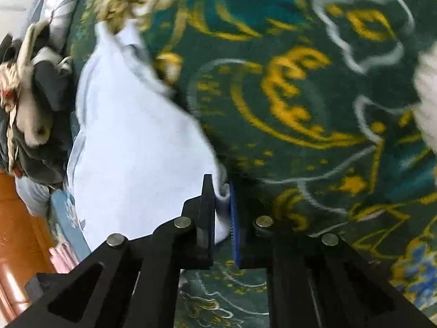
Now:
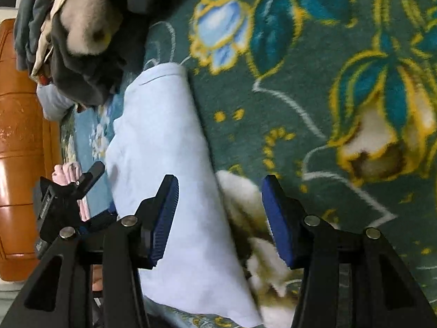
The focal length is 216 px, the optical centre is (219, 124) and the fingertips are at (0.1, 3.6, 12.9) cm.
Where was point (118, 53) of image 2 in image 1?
[57, 138]
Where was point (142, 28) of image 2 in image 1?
[66, 117]
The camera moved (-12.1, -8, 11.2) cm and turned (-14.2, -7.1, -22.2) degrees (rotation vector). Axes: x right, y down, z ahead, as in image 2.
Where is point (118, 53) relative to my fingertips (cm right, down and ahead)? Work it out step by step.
In image 1: (57, 138)
Lens distortion: too large to triangulate
Depth ~ 26.3 cm
Right of the camera ~ -13.9 cm
Down from the camera ~ -9.9 cm
Offset = (right, down, depth) - fingertips = (-13.9, -9.9, 26.3) - (0.1, 3.6, 12.9) = (-14.0, -13.5, 13.4) cm
Between the fingers? no
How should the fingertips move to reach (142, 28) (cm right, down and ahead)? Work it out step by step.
In image 1: (66, 117)
Lens distortion: too large to triangulate
Depth ~ 25.3 cm
Right of the camera ~ -10.2 cm
Down from the camera ~ -12.8 cm
Offset = (right, down, depth) - fingertips = (-10.2, -12.8, 25.3) - (0.1, 3.6, 12.9) = (-10.3, -16.4, 12.4) cm
Between the fingers? no
